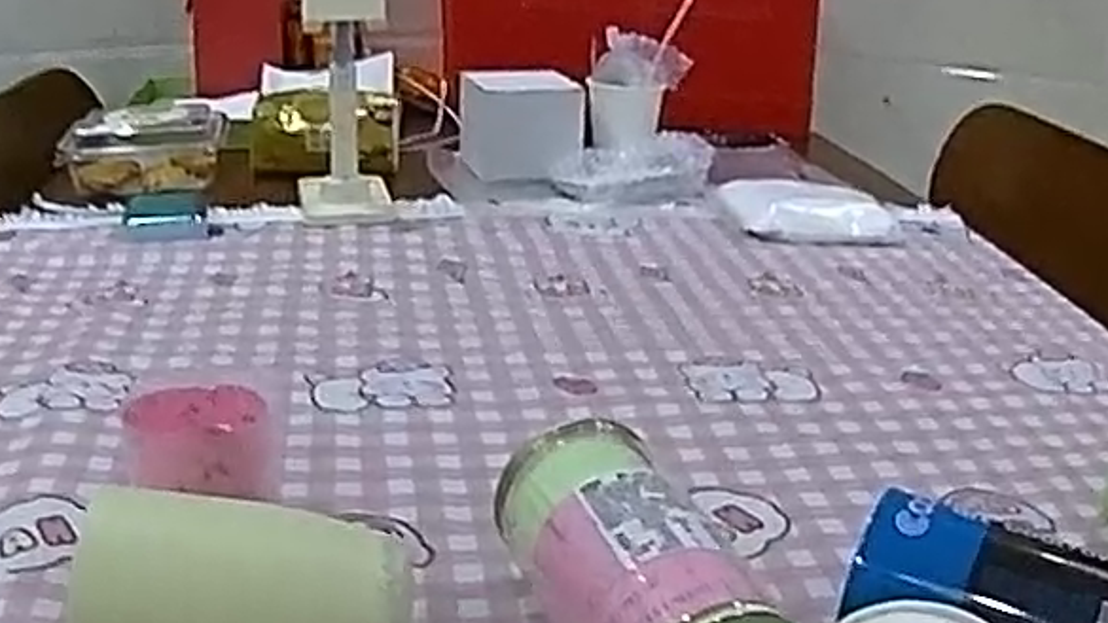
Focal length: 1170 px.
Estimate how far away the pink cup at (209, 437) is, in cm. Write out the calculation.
Real span ≈ 6.1 cm
Edges: (123, 434), (278, 441)
Span in the image = √((278 − 123)² + (441 − 434)²) = 155 px
Depth = focal length × real span / span in the image = 1170 × 6.1 / 155 = 46.0 cm
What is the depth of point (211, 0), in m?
1.204
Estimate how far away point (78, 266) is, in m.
0.821
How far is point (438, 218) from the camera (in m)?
0.914
